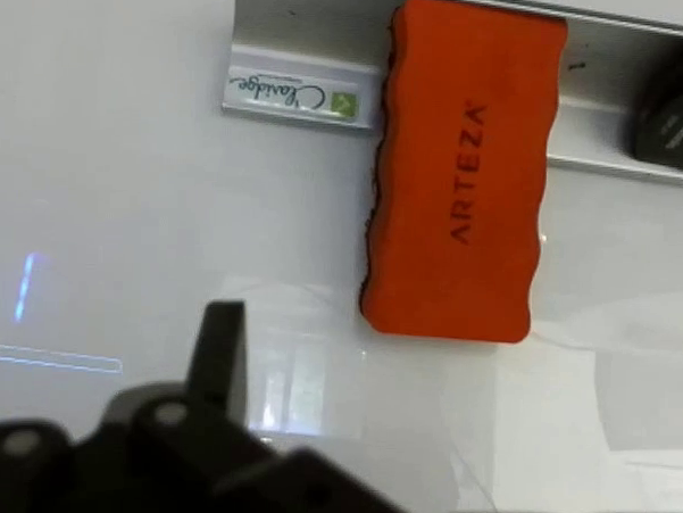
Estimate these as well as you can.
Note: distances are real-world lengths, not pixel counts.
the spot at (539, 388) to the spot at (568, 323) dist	3 cm
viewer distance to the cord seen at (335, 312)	Can't see any cord
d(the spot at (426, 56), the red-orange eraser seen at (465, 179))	4 cm
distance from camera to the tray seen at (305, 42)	31 cm
